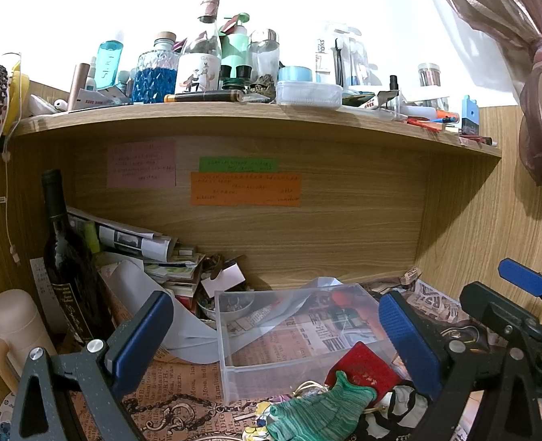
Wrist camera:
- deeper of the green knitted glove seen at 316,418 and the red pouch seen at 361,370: the red pouch
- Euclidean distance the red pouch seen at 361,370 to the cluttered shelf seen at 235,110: 31.7 centimeters
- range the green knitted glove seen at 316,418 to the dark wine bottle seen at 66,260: 31.7 centimeters
